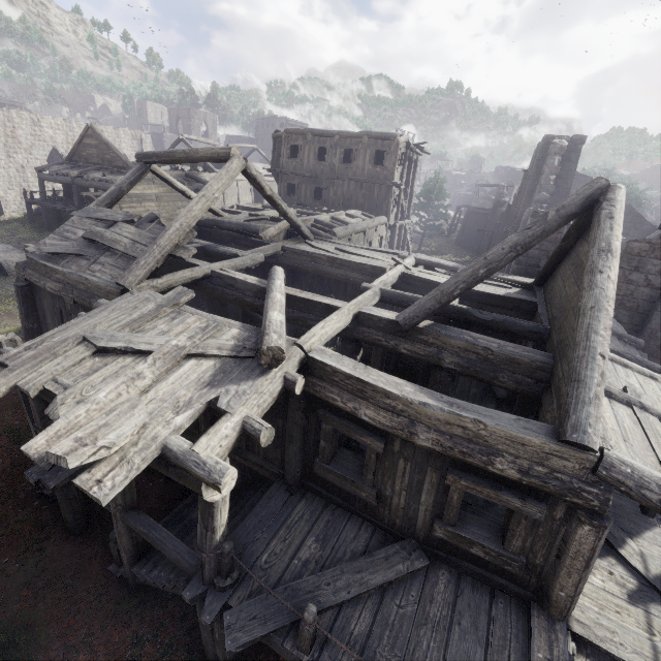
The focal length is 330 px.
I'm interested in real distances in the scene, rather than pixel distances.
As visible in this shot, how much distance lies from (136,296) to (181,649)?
7163mm

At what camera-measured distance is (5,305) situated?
1725 cm

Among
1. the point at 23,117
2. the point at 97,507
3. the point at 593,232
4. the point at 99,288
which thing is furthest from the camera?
the point at 23,117

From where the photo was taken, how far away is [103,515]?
8602 mm

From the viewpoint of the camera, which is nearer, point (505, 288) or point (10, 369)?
point (10, 369)

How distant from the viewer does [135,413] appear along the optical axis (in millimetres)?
4656

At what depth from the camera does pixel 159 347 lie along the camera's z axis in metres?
5.81

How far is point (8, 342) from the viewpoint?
703 centimetres

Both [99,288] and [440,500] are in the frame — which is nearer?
[440,500]

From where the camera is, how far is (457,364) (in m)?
7.08

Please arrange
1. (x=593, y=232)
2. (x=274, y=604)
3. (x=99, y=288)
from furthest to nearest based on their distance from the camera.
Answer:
(x=99, y=288)
(x=593, y=232)
(x=274, y=604)

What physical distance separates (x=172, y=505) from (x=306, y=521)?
481 centimetres

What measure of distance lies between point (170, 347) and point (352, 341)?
4.18 meters

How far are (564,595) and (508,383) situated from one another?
338 cm

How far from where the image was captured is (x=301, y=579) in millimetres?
5375

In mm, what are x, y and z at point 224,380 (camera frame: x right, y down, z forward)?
(-1697, 803, 5297)

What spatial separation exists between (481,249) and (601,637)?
43.7 m

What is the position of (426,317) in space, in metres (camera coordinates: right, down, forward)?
(2.07, -0.28, 7.14)

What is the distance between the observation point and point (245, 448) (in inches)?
295

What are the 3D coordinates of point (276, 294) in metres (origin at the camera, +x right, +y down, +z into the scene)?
(-1.19, -0.78, 7.23)

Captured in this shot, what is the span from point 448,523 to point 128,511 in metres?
5.81

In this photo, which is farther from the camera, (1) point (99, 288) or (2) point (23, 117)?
(2) point (23, 117)

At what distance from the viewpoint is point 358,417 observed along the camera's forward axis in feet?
18.7
